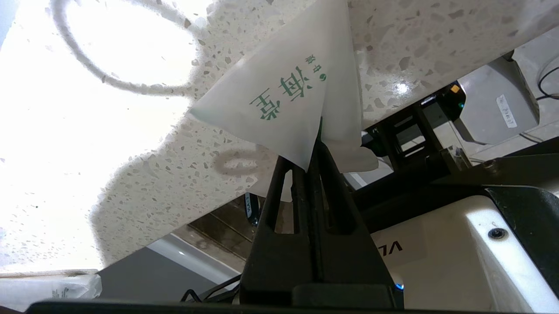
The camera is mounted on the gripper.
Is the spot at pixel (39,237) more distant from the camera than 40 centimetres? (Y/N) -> N
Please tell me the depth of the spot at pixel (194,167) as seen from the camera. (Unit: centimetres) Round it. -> 16 centimetres
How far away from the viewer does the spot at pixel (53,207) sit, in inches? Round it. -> 8 inches
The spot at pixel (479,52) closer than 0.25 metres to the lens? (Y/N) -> Y
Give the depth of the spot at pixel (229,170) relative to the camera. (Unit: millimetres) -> 156 millimetres
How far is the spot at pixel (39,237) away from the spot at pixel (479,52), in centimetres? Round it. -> 31 centimetres
